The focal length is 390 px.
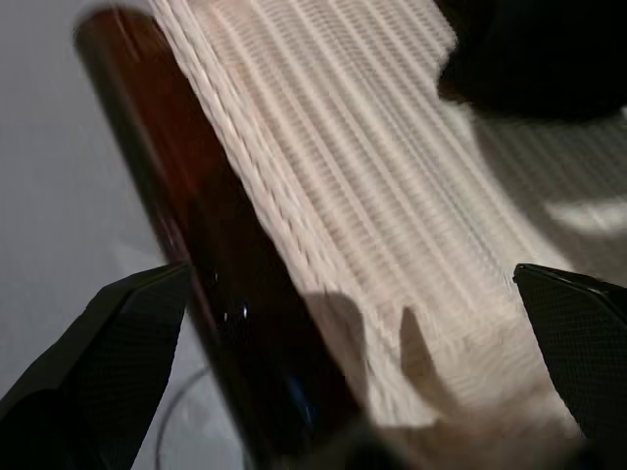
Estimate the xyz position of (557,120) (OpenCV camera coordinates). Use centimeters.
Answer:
(15.2, -7.2, 23.4)

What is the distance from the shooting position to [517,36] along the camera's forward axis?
208 millimetres

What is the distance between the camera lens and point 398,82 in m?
0.247

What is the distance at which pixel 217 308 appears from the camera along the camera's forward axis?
181mm

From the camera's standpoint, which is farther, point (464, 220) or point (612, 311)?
point (464, 220)

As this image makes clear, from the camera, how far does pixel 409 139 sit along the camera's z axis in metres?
0.230

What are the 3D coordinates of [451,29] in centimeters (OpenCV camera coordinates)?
(9.9, -14.8, 26.9)

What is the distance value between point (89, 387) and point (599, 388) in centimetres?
9.9

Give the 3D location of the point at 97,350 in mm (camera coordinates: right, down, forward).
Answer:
(-37, 19, 65)

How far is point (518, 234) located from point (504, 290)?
3.6 cm

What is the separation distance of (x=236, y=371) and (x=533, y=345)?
0.141m

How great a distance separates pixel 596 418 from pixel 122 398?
0.097m

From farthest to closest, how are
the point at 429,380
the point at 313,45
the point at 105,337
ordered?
the point at 313,45 > the point at 429,380 > the point at 105,337

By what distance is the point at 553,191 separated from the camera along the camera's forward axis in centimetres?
22.1

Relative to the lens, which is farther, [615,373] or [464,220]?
[464,220]

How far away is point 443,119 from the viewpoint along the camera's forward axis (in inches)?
9.40

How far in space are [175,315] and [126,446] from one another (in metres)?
0.031

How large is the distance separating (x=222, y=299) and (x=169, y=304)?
9.1cm

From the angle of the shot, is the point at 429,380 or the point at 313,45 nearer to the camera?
the point at 429,380

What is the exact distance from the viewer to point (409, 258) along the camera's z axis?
19.8cm

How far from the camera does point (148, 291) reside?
0.083 meters

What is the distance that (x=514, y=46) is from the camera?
8.30 inches

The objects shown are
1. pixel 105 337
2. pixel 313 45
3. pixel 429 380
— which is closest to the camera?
pixel 105 337
